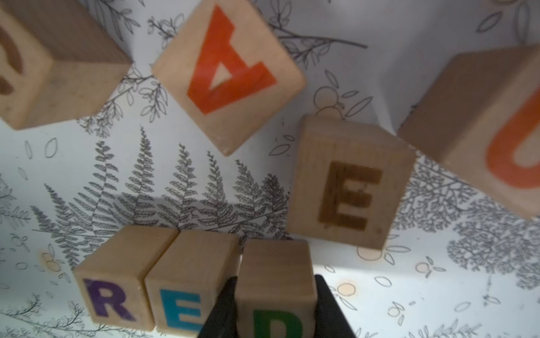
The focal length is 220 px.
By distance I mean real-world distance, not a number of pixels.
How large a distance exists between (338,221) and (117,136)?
0.099 meters

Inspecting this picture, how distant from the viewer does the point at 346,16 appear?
0.070 metres

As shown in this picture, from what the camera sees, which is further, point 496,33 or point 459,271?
point 459,271

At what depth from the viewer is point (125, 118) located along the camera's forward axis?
9.5 cm

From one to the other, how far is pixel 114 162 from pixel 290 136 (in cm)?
8.3

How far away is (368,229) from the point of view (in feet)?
0.210

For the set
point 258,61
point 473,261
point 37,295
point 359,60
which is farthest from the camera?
point 37,295

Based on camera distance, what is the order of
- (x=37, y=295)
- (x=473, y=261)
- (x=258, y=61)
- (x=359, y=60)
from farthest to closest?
(x=37, y=295)
(x=473, y=261)
(x=359, y=60)
(x=258, y=61)

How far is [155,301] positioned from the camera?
0.291 feet

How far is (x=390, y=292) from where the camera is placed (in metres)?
0.108

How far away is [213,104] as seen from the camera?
0.189 feet

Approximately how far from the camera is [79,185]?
111mm

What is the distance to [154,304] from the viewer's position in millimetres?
90

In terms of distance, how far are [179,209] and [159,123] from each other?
40 mm

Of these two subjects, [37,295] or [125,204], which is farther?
[37,295]

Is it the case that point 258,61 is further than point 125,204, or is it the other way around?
point 125,204

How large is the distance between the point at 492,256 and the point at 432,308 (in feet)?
0.116

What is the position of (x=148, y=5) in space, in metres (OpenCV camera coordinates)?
(-0.044, -0.055, 0.077)

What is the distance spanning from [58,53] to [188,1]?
4.2 cm

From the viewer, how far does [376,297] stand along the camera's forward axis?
11.0 centimetres

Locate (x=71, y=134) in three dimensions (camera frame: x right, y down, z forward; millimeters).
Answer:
(-91, -15, 101)

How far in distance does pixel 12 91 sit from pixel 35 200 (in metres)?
0.084

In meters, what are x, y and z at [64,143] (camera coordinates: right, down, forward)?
(-0.096, -0.011, 0.104)
